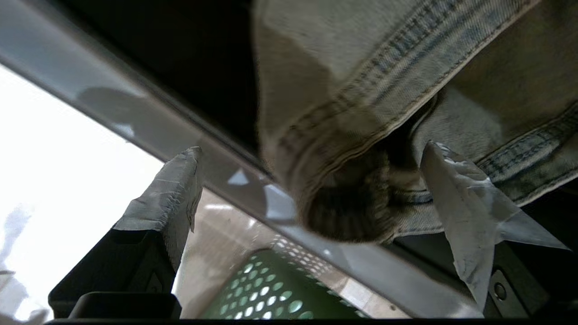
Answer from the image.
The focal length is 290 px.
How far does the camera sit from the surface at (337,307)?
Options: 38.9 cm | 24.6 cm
38.9 cm
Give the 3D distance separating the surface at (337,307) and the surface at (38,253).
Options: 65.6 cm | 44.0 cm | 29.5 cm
44.0 cm
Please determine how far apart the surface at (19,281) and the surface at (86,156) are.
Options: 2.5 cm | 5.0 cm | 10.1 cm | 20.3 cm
20.3 cm
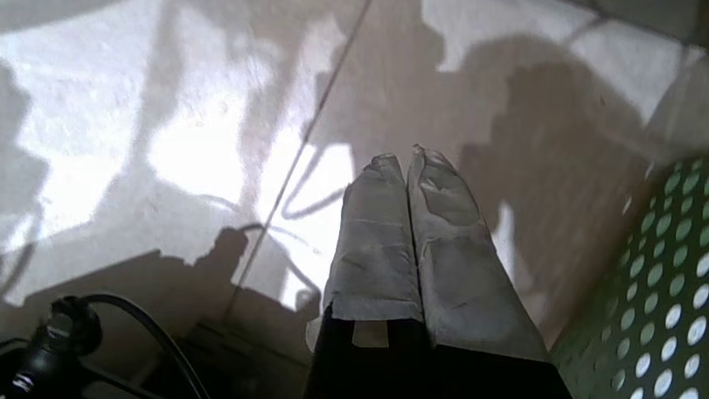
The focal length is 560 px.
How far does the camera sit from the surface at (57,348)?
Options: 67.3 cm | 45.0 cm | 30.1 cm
30.1 cm
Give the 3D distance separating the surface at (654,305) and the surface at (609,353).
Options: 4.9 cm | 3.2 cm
4.9 cm
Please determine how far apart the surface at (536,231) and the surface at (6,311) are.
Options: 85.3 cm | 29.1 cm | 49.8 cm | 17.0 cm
49.8 cm
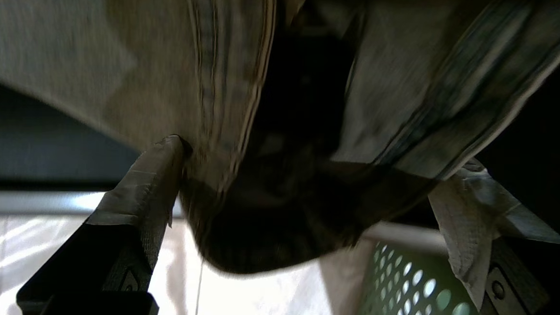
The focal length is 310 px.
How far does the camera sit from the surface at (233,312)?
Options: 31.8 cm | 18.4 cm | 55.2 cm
55.2 cm
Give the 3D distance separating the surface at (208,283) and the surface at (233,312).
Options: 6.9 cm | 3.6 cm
6.9 cm
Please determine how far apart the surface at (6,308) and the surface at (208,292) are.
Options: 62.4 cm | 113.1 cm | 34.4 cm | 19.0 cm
34.4 cm
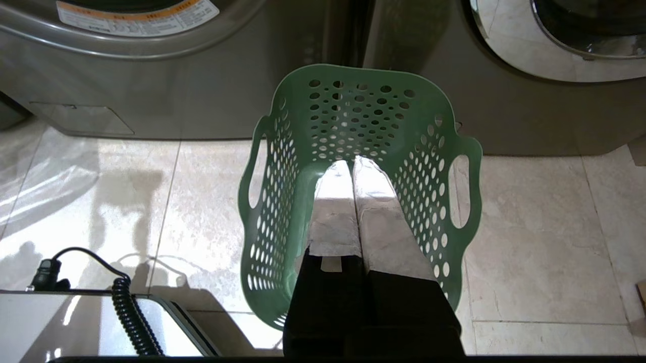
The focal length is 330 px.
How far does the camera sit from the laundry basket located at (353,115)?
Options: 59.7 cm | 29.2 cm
59.7 cm
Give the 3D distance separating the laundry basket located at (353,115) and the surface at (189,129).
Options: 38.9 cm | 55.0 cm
38.9 cm
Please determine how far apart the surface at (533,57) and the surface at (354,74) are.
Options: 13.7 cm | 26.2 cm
26.2 cm
